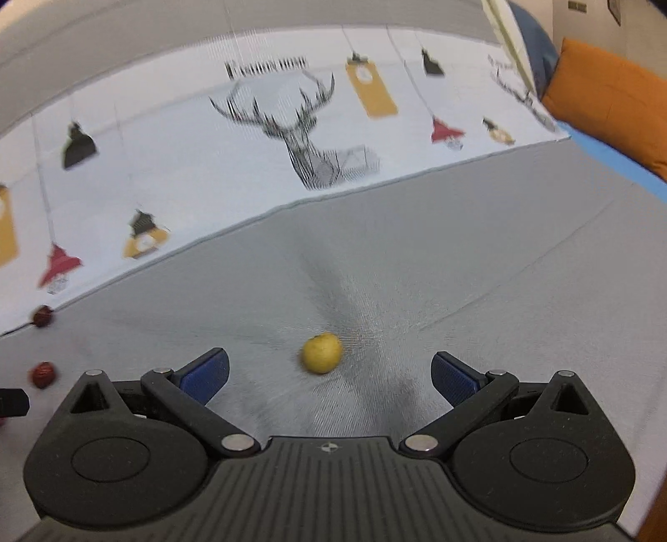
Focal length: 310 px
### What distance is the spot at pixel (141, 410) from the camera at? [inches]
The spot at pixel (141, 410) sits about 3.0in away.

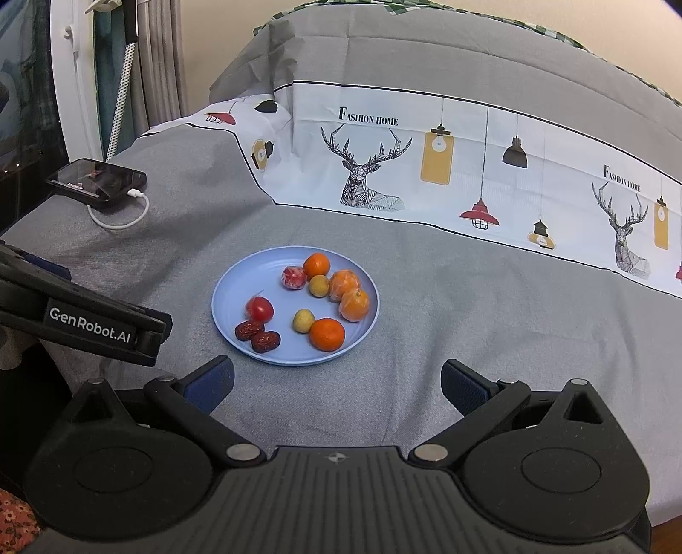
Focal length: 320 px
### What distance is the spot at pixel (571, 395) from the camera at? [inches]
The spot at pixel (571, 395) sits about 2.8in away.

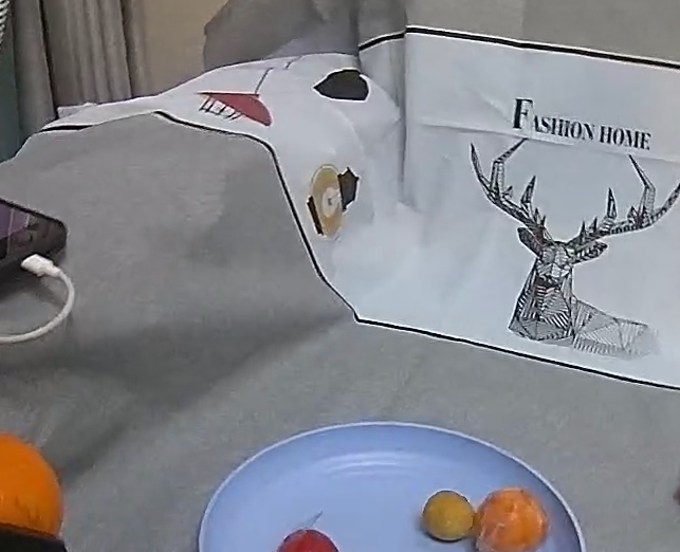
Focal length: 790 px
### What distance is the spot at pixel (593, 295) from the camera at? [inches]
The spot at pixel (593, 295) sits about 25.4in away.

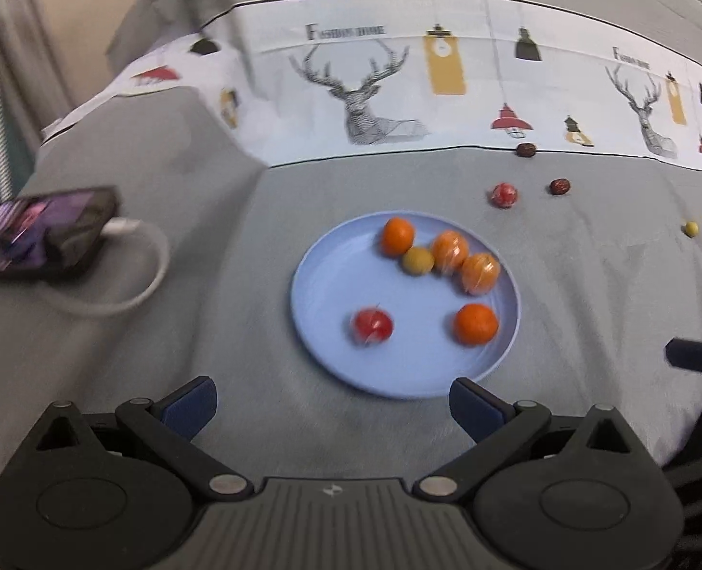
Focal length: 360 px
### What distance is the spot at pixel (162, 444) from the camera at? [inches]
The spot at pixel (162, 444) sits about 2.7in away.

